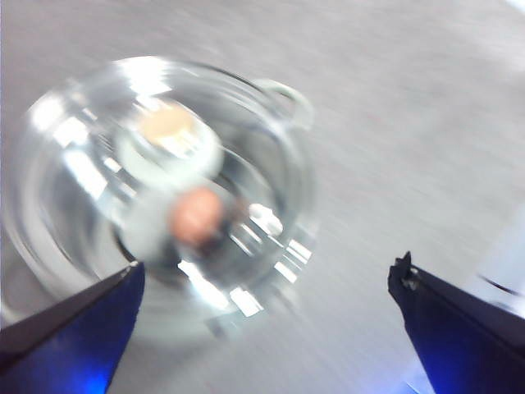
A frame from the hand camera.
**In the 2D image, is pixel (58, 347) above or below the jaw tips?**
Below.

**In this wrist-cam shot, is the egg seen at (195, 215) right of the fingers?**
No.

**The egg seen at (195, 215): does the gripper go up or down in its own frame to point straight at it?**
Down.

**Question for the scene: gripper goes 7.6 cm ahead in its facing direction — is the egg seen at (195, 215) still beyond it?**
Yes.

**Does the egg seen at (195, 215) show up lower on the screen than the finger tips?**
No.

